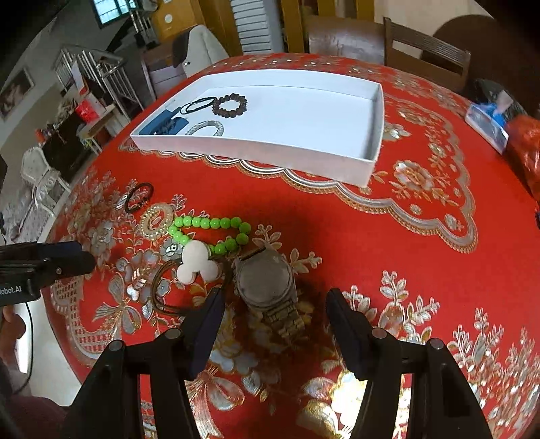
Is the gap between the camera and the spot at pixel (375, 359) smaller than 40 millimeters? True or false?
False

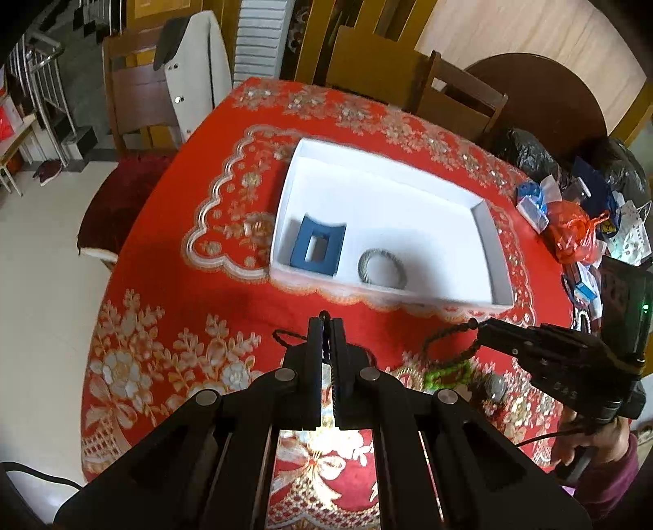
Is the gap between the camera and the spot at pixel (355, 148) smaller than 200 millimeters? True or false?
False

